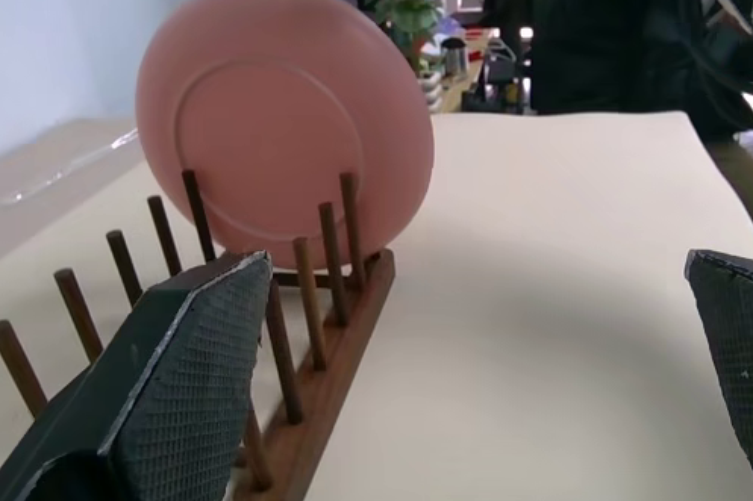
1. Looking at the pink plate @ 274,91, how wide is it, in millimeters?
183 millimeters
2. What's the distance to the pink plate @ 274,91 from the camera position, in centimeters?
34.2 centimeters
